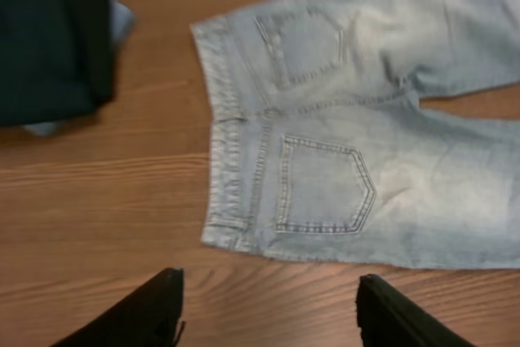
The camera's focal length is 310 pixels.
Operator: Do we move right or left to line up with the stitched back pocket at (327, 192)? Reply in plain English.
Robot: Right, judging by the image.
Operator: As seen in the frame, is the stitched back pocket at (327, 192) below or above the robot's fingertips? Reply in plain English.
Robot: The stitched back pocket at (327, 192) appears above the robot's fingertips in the frame.
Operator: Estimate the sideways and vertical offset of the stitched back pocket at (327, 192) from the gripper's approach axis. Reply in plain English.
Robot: Move the gripper 7.5 centimeters right and 13.9 centimeters down.
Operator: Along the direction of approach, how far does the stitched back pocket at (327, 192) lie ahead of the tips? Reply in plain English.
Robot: 30.4 centimeters in the pointing direction.
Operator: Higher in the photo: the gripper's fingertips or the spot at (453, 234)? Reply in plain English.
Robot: In the photo, the spot at (453, 234) appears higher than the gripper's fingertips.
